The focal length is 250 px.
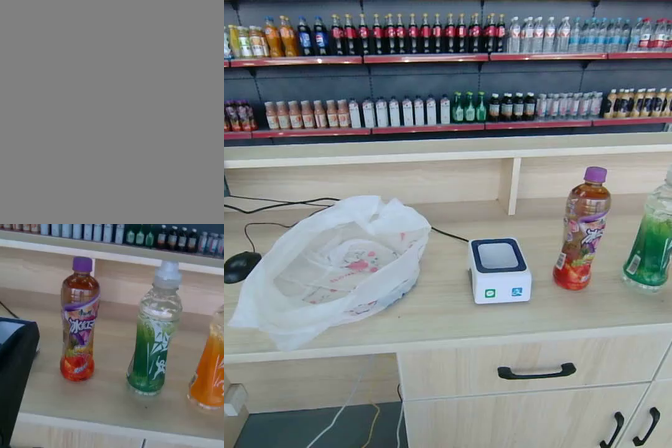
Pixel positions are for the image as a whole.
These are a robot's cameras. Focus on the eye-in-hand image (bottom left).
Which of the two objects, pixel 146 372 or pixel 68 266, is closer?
pixel 146 372

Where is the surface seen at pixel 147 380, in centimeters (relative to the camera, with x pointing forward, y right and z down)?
(40.6, 5.8, 7.4)

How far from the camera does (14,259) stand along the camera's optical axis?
0.772 m

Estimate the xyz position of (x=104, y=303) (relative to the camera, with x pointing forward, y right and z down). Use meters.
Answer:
(0.753, -0.022, -0.097)

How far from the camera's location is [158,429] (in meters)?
0.391

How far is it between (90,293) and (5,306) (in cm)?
42.7

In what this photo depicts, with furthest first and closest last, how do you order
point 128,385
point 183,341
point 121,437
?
1. point 183,341
2. point 128,385
3. point 121,437

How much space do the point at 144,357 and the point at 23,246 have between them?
47.7 cm

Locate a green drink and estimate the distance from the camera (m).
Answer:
[153,330], 0.345 m

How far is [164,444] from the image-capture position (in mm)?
383

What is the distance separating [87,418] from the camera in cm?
39.2

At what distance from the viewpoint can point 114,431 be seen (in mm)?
378

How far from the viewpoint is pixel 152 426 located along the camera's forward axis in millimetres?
393

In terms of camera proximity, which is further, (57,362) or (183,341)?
(183,341)

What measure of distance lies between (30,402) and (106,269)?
0.460m

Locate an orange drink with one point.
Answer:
(222, 343)

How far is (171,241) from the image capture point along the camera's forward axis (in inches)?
77.52

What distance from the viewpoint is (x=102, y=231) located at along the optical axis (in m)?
2.073

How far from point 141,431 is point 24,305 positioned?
1.652ft

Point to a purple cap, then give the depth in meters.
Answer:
(82, 264), 0.335 meters
